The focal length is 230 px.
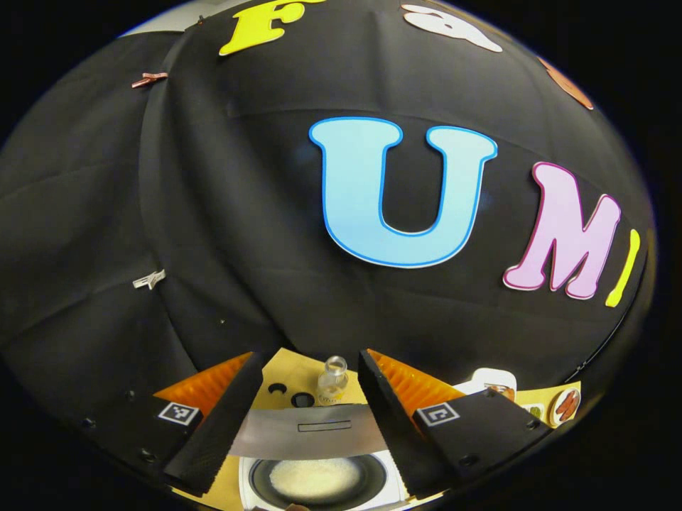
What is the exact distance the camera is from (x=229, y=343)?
65.9cm

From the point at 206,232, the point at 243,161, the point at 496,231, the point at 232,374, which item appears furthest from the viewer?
the point at 206,232

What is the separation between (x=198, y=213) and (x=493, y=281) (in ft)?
2.231

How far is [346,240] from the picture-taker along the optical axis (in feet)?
1.374

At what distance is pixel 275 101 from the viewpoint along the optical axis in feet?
1.086

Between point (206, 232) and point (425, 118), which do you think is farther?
point (206, 232)

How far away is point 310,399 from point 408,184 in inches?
21.72

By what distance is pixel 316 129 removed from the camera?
0.346 m

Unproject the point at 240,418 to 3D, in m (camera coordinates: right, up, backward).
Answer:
(-0.050, -0.102, -0.084)

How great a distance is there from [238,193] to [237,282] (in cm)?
25.6

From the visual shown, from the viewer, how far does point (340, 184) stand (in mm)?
383

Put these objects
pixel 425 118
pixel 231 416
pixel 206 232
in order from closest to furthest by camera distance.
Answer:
pixel 231 416 → pixel 425 118 → pixel 206 232

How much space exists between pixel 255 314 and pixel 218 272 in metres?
0.165

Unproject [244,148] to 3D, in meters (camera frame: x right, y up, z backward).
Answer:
(-0.189, 0.251, -0.385)

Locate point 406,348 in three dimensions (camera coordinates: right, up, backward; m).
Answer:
(0.165, -0.253, -0.495)

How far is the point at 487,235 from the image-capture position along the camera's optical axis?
1.155 feet

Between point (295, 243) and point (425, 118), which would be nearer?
point (425, 118)

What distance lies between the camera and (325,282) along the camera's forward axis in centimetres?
46.8

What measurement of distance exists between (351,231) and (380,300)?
0.175m

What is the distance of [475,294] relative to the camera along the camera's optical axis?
0.401m

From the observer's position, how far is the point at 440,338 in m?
0.460

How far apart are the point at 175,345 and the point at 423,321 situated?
0.786 meters

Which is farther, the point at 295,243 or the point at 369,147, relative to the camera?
the point at 295,243
